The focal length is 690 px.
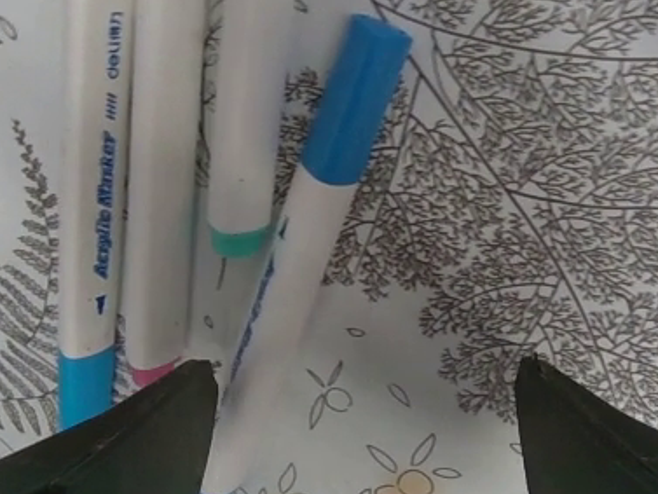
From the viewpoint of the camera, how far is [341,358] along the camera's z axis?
0.160m

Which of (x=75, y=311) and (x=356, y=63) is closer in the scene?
(x=356, y=63)

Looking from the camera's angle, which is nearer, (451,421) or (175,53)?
(175,53)

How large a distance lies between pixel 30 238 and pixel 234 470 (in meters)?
0.072

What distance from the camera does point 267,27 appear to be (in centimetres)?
13.0

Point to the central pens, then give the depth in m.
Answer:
(187, 123), 0.138 m

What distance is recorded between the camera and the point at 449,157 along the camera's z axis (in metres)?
0.138

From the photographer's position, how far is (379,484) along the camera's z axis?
17.2cm

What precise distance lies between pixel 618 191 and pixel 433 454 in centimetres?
7.7

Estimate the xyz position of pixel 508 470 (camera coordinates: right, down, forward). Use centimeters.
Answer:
(4.5, 5.6, 16.5)

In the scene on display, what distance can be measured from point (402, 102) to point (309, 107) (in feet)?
0.061

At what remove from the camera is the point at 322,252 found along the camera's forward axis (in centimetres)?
14.5

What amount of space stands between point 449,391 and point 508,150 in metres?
0.058

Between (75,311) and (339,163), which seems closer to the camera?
(339,163)

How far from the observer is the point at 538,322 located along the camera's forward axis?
148 millimetres

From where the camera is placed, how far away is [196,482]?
0.437 feet

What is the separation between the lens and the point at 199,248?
154mm

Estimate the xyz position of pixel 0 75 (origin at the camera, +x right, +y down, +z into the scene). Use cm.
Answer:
(-6.7, -3.5, 14.6)
